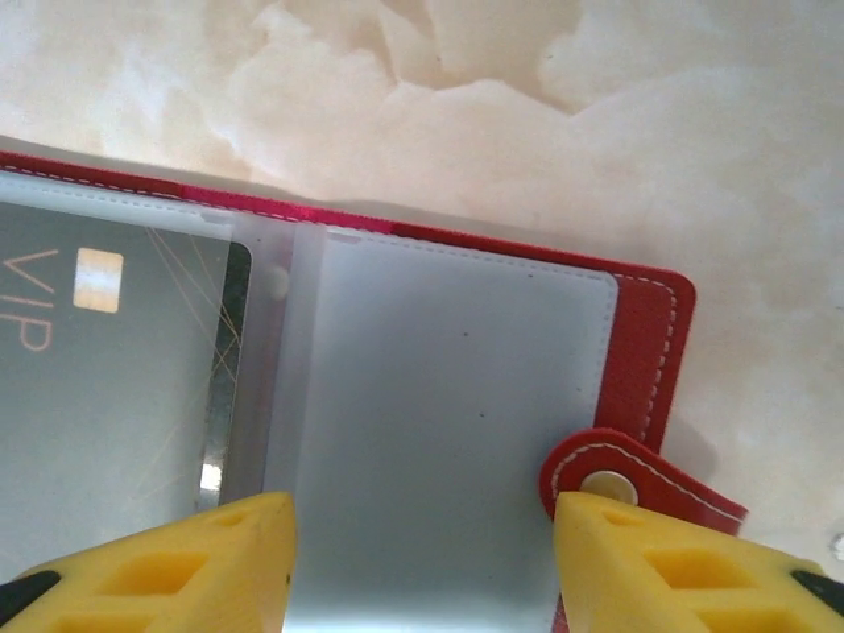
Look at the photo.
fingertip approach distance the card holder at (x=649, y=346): 18 millimeters
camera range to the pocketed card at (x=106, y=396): 100 millimeters
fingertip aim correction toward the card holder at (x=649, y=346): right: 43 millimeters; up: 25 millimeters
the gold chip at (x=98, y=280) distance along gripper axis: 23 millimeters
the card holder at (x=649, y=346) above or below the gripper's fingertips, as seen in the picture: above
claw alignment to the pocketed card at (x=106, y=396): left: 62 millimeters; up: 16 millimeters
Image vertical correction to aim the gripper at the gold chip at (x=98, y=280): up
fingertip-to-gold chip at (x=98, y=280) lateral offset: left: 62 millimeters
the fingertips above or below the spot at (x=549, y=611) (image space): above
